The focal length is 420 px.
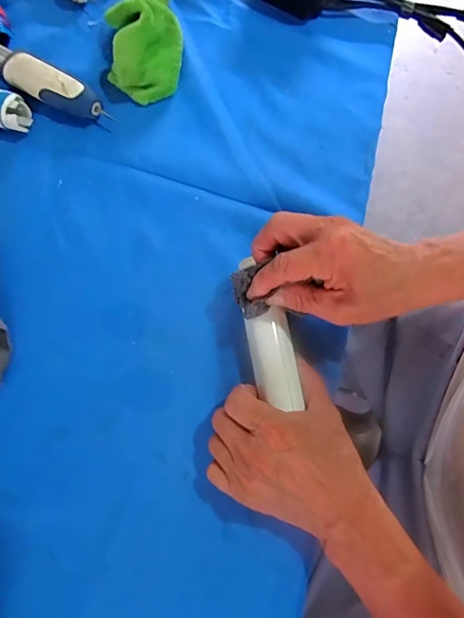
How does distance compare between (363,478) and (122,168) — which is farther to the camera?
(122,168)

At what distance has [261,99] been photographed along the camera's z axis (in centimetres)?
42.0

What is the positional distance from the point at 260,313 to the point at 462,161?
1.01m

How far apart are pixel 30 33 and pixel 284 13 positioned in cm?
26.5

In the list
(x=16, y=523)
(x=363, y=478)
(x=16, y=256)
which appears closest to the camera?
(x=363, y=478)

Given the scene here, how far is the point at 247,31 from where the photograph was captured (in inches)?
17.65

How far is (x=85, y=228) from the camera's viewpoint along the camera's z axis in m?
0.39

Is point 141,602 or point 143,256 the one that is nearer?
point 141,602

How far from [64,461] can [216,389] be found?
0.14 m

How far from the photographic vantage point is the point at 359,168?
15.56 inches

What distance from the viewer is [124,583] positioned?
303 millimetres

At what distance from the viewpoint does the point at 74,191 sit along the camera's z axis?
402 millimetres

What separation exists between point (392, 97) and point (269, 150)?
0.95 m

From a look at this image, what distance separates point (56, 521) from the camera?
319mm

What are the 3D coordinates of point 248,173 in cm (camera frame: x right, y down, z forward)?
(1.6, -12.7, 39.8)

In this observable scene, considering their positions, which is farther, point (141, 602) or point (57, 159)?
point (57, 159)

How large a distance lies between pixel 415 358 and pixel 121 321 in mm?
313

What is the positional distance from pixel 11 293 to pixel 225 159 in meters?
0.23

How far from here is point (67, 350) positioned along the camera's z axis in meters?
0.36

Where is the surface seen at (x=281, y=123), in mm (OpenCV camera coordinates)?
(49, -181, 416)

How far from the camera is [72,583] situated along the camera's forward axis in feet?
1.00

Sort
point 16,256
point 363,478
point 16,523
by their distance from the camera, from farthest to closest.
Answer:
point 16,256, point 16,523, point 363,478

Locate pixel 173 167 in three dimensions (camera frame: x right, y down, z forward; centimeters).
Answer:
(-5.5, -13.3, 40.5)
